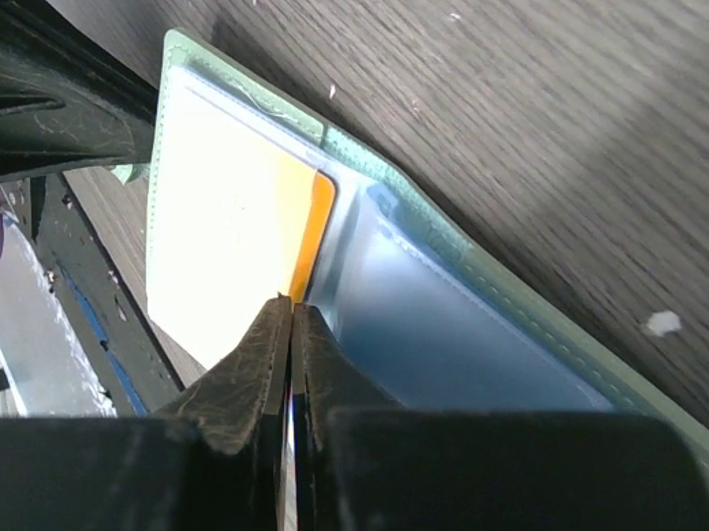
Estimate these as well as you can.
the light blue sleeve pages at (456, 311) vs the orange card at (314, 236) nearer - The light blue sleeve pages
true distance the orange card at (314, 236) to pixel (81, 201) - 8 inches
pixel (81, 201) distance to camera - 12 inches
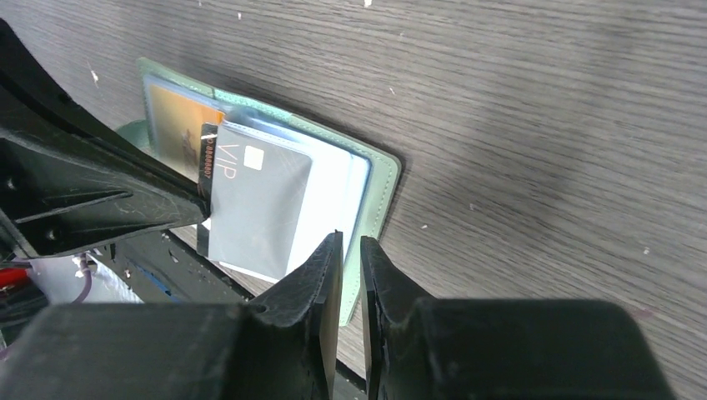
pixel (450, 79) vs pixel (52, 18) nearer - Pixel (450, 79)
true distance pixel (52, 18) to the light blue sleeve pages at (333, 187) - 13 inches
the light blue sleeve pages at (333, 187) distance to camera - 7 inches
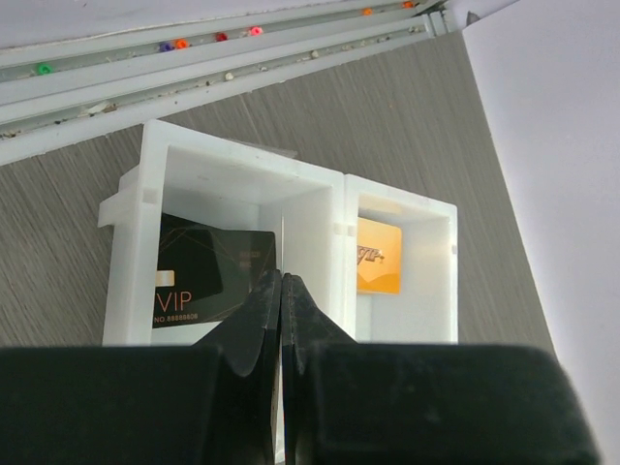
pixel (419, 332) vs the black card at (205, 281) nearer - The black card at (205, 281)
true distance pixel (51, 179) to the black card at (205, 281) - 4 inches
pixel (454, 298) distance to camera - 13 inches
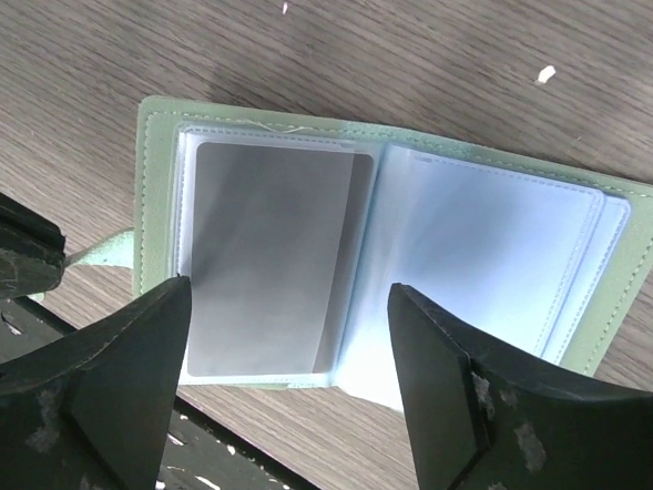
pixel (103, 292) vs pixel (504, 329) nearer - Pixel (504, 329)
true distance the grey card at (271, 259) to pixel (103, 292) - 4 inches
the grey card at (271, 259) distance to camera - 6 inches
